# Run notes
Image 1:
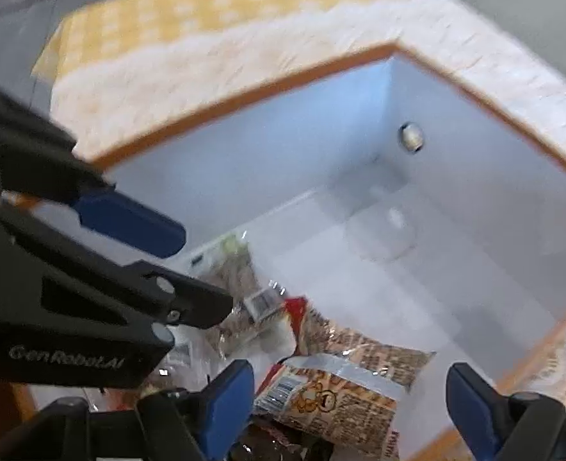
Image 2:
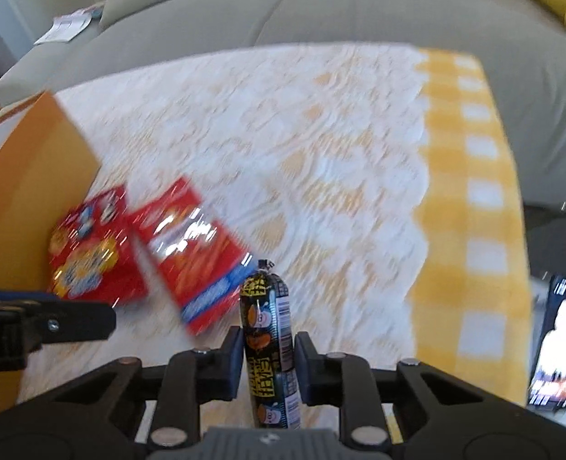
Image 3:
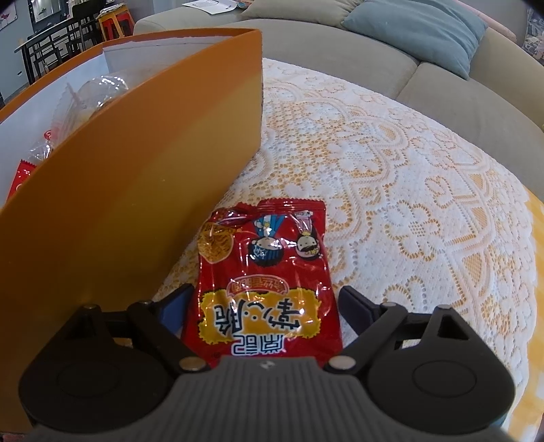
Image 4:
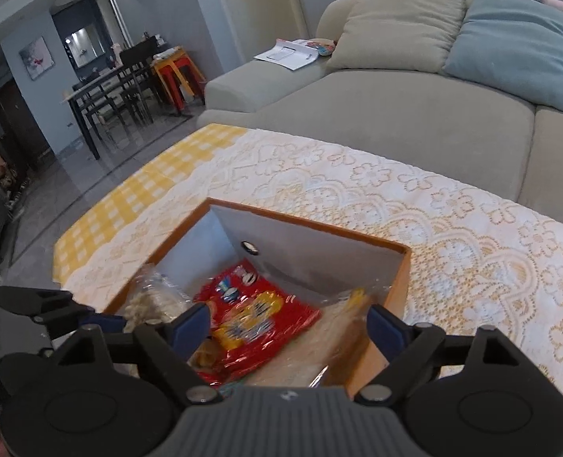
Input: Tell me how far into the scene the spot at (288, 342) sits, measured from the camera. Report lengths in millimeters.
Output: around 222 millimeters
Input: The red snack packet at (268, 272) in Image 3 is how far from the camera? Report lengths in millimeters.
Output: around 137 millimeters
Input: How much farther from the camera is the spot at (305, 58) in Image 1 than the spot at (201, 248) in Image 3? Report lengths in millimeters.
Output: 381 millimeters
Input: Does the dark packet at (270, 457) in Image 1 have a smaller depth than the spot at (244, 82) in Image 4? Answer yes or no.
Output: yes
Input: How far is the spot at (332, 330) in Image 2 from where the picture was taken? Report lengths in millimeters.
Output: around 193 millimeters
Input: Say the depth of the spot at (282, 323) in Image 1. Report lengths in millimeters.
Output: around 292 millimeters
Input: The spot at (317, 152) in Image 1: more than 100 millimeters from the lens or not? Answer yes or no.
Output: yes
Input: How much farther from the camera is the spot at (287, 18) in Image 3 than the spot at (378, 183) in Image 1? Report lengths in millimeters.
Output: 300 millimeters
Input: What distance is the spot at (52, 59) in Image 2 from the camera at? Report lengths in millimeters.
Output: around 815 millimeters
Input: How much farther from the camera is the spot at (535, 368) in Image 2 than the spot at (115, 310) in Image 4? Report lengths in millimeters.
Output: 40 millimeters
